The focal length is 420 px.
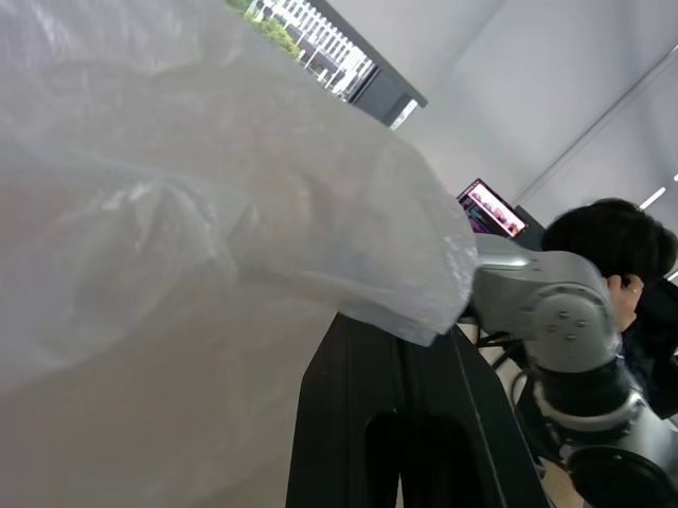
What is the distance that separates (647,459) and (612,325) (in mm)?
91

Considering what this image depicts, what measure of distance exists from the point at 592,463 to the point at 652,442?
0.037 meters

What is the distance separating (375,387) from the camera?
6.3 centimetres

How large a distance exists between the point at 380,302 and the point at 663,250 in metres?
0.968

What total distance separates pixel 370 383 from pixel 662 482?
290 millimetres

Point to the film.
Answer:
[211,211]

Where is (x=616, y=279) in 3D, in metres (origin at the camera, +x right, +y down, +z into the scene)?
(0.526, 0.045, 0.796)

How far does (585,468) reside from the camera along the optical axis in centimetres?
27.0

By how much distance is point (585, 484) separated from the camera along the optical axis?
0.273 m

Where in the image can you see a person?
(619,254)

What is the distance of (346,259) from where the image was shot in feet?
0.254

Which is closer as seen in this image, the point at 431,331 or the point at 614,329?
the point at 431,331

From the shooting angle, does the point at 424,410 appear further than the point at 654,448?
No

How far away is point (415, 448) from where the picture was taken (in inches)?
2.43

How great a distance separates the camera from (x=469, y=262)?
0.256 feet

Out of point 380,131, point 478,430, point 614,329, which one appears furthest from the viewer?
point 614,329

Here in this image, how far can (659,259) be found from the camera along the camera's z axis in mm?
809

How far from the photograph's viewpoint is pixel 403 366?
2.60 inches

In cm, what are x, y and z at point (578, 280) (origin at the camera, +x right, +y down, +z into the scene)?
(13.3, 1.4, 23.3)
